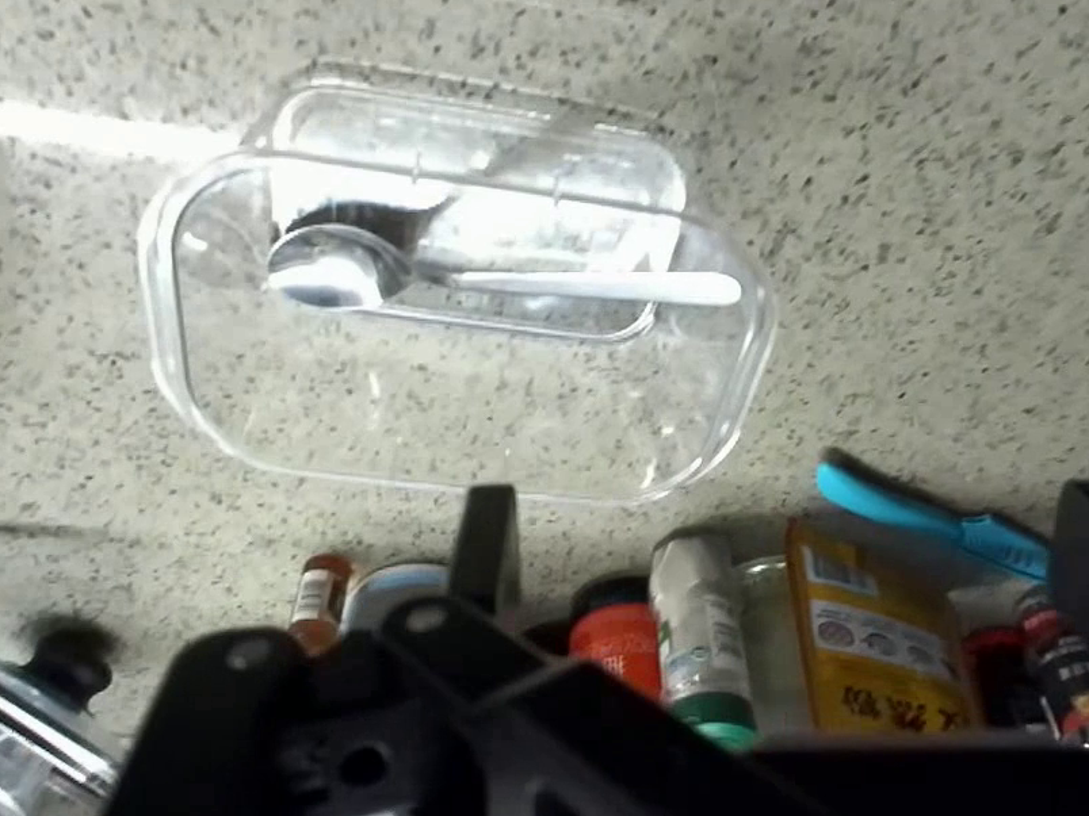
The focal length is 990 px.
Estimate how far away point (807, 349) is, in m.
0.44
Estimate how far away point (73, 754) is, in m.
0.46
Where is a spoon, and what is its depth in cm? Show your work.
Pixel: (339, 268)
Edge pixels: (268, 258), (691, 305)
Apparent size = √((691 − 268)² + (305 − 258)²) = 426 px
Actual size ≈ 16.9 cm
Depth = focal length × actual size / apparent size = 990 × 16.9 / 426 = 39.3 cm
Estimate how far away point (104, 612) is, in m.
0.54
